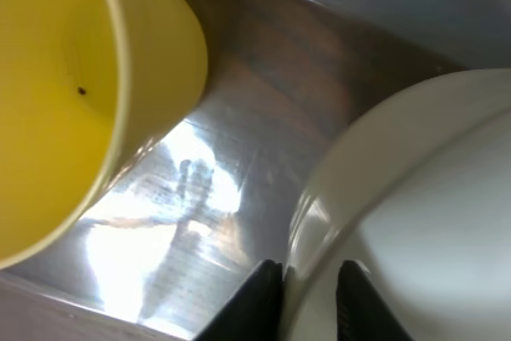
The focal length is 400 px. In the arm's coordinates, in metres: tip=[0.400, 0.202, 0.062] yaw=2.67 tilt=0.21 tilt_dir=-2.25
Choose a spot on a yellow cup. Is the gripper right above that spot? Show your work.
Yellow cup: at (63, 46)
Going straight down, the gripper lands at: (298, 193)
Offset right in the image: about -0.086 m
Offset up in the image: about 0.058 m
Image right, in the arm's axes = (cos(yaw), sin(yaw)) = (cos(2.67), sin(2.67)) = (-0.891, 0.454)
Image up, in the arm's axes = (-sin(yaw), cos(yaw)) = (-0.454, -0.891)
Move = offset right * image right + offset up * image up = -0.086 * (-0.891, 0.454) + 0.058 * (-0.454, -0.891) = (0.050, -0.091) m
New position = tip + move = (0.400, 0.202) + (0.050, -0.091) = (0.450, 0.111) m
Length of the move = sqrt(0.050^2 + (-0.091)^2) = 0.104 m
Lined up (within 0.02 m)? 0.104 >= 0.02, so no
